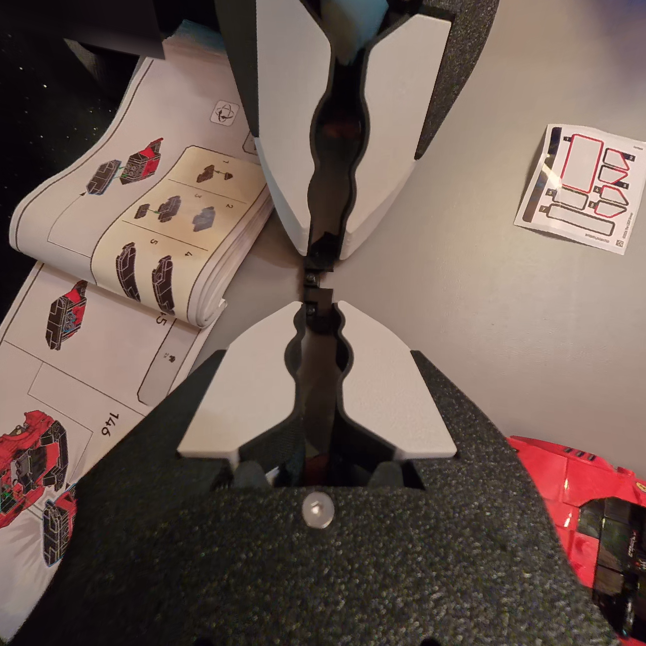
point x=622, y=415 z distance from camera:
4.9 inches.
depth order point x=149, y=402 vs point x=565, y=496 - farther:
Point x=149, y=402.
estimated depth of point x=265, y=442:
2.6 inches.
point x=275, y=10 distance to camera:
3.6 inches.
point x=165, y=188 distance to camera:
6.2 inches.
